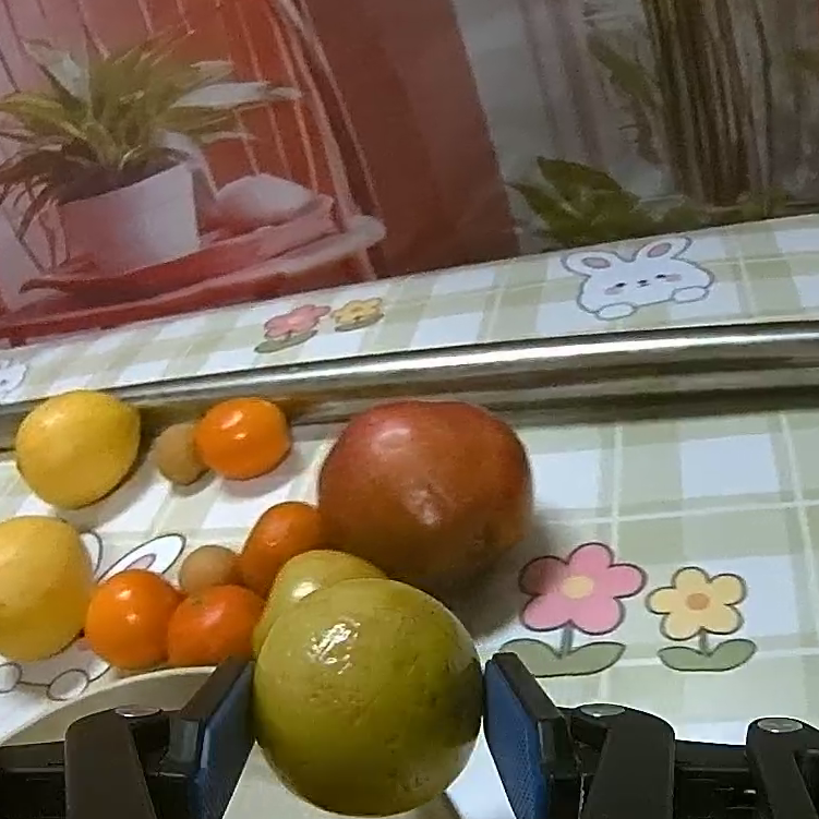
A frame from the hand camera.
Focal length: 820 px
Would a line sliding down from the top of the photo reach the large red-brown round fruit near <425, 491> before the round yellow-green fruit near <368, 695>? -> yes
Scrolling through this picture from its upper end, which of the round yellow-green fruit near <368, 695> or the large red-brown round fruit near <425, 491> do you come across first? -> the large red-brown round fruit
